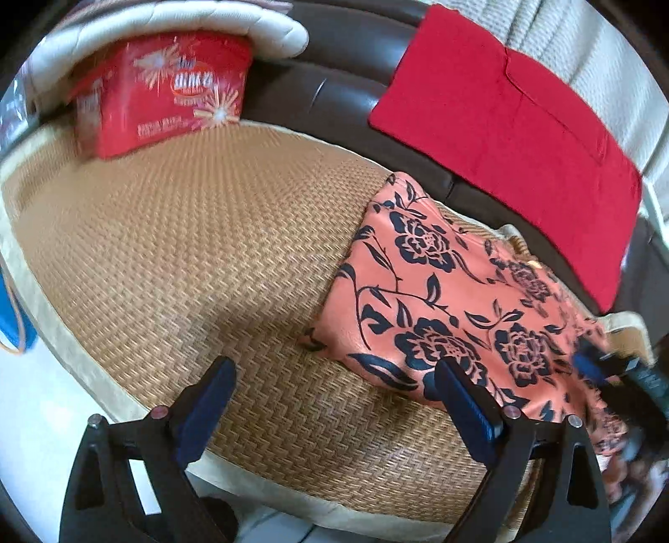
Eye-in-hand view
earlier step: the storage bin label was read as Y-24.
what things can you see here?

a woven mat, folded floral fabric, a plain red cloth, a red package, a dark leather-like seat, white quilted padding and black grippers

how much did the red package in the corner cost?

i can't tell what it cost from the photo.

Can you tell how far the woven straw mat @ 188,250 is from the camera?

7.6 inches

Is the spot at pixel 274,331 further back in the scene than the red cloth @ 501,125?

no

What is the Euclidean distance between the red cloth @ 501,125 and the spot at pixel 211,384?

27.8 inches

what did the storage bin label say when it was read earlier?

the storage bin label said Y-24.

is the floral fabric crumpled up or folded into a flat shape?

it's folded into a fairly flat shape, with a few soft wrinkles.

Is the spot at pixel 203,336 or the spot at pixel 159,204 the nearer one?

the spot at pixel 203,336

